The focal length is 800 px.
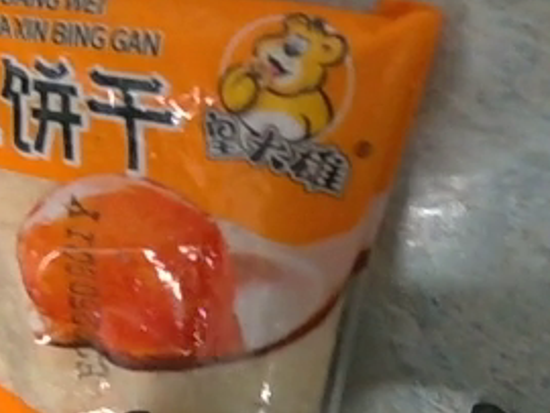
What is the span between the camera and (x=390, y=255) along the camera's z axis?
0.295ft

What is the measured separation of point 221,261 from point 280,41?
0.024m

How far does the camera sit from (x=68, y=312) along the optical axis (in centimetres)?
9.7

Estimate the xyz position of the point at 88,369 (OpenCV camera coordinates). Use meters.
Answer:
(-0.023, 0.020, 0.100)

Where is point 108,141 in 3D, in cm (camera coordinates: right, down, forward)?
(-1.7, -0.7, 8.4)

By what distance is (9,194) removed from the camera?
0.095 meters

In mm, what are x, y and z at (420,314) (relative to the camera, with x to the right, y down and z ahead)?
(17, 12, 92)

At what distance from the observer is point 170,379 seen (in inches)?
3.67

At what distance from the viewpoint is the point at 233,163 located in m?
0.078

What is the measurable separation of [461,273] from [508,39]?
0.027 m

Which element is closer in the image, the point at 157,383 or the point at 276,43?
the point at 276,43

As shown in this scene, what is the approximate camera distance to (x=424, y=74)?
75mm

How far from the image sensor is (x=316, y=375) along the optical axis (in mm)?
88

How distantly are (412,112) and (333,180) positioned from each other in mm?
10

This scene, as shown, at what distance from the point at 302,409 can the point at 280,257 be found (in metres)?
0.020

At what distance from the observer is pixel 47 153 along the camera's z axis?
0.089m

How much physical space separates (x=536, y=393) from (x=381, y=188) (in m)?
0.030

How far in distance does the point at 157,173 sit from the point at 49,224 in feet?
0.058

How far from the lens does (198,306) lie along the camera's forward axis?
0.086m

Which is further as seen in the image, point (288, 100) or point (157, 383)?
point (157, 383)
